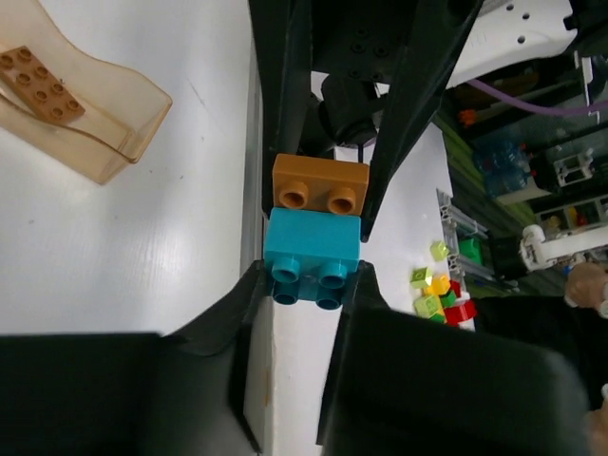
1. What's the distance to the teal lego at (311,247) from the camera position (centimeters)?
~12.4 centimeters
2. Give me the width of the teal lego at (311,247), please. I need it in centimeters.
~3.1 centimeters
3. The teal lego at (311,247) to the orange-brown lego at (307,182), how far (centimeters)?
~2.2 centimeters
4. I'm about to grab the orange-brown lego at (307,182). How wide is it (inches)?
~0.7 inches
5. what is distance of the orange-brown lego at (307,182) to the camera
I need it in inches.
~4.9 inches
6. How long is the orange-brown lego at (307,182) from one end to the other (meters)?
~0.031 meters
